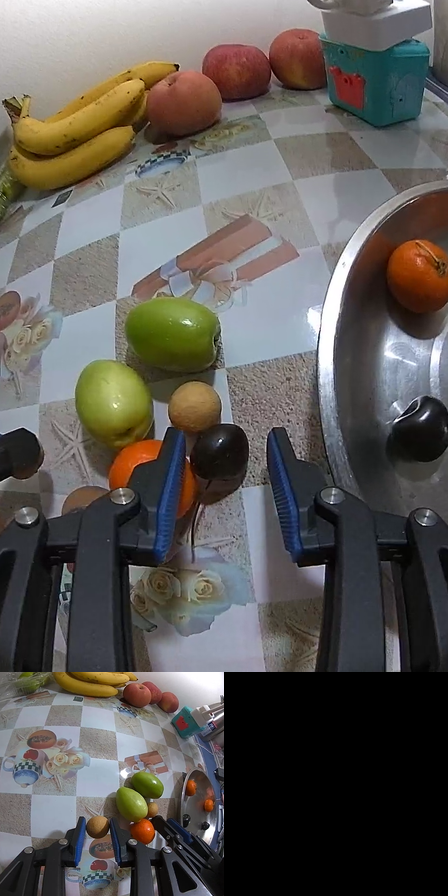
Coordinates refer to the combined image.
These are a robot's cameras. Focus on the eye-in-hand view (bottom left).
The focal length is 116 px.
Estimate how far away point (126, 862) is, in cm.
6.4
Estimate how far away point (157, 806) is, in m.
0.167
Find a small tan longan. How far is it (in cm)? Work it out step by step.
Pixel: (97, 827)
Edges: (97, 815), (97, 839)
Size in pixels = 839 - 815 = 24 px
Actual size ~ 2.6 cm
Distance = focal length * actual size / size in pixels = 116 * 2.6 / 24 = 12.6 cm
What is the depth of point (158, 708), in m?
0.268
